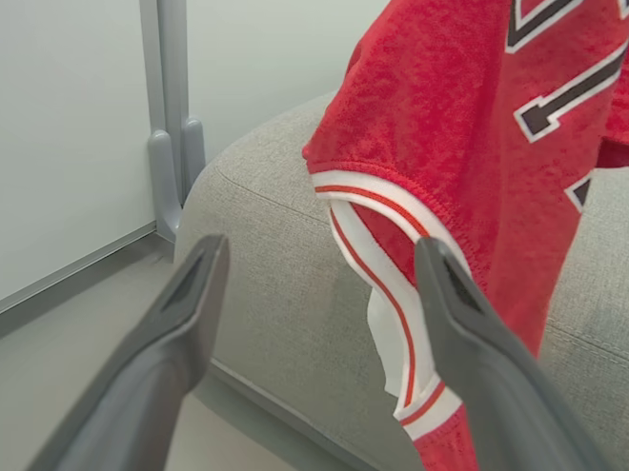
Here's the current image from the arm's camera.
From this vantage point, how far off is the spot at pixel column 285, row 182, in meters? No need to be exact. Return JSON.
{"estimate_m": 0.43}
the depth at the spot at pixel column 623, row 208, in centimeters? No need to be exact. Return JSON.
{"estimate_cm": 42}
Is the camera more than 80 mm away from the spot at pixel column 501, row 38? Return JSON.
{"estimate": true}
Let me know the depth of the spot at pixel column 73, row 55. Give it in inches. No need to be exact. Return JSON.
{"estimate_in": 22}
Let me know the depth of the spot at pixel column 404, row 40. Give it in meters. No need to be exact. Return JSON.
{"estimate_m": 0.18}
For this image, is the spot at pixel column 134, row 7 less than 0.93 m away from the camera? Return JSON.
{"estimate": true}
